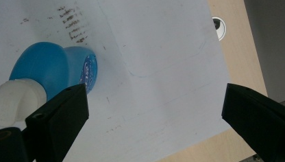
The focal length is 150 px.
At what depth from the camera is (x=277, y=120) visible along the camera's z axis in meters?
0.062

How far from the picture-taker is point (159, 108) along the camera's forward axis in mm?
327

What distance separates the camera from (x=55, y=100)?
74 millimetres

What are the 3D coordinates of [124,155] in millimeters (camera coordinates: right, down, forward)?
(-41, 168, 336)

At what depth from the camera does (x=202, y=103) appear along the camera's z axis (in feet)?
1.099

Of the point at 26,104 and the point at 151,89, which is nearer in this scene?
the point at 26,104

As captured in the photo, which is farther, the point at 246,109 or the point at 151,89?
the point at 151,89

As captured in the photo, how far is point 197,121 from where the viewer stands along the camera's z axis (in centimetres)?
34.1

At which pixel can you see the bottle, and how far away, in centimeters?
[55, 64], 13.8 centimeters

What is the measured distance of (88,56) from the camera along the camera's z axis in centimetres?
24.1

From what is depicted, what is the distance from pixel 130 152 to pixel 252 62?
13.85 inches

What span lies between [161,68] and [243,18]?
0.719 feet

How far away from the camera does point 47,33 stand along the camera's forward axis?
0.280 meters

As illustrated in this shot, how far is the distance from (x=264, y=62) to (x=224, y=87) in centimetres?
14.2

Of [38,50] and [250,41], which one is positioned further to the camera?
[250,41]

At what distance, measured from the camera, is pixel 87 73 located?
233mm

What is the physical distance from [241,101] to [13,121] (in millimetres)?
149

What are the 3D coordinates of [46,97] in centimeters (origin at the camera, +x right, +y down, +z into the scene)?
(-8.4, 1.5, 13.0)
